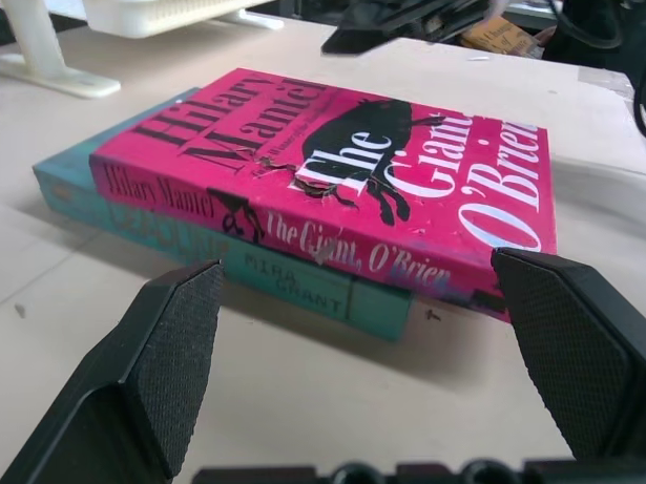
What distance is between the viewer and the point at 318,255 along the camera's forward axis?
0.192 meters

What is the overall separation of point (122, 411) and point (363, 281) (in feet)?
0.462

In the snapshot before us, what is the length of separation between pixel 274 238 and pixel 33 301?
13.1 cm

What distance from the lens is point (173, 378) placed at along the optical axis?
0.235 feet

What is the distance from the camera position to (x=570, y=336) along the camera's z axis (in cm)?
7.2

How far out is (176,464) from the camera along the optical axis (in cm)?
7.0

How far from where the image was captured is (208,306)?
92 mm

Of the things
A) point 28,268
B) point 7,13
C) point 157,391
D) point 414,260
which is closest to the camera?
point 157,391

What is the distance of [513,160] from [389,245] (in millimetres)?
114

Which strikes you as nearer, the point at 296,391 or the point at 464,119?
the point at 296,391

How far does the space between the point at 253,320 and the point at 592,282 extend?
0.160 meters

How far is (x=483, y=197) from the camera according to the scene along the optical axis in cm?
20.7

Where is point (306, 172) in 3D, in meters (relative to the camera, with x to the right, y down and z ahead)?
(-0.008, -0.035, 0.211)

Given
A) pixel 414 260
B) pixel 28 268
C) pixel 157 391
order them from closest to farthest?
1. pixel 157 391
2. pixel 414 260
3. pixel 28 268

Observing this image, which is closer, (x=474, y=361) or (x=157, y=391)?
(x=157, y=391)

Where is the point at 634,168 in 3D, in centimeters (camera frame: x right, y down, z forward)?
(28.4, -6.7, 37.2)

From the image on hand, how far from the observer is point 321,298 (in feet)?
0.679

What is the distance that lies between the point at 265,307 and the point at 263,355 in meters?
0.029

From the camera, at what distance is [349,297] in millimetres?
199

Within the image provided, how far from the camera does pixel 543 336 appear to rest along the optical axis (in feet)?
0.268

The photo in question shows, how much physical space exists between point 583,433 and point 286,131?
21.2 cm

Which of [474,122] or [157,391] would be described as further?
[474,122]

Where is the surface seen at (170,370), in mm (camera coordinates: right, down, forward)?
(-26, 22, 71)
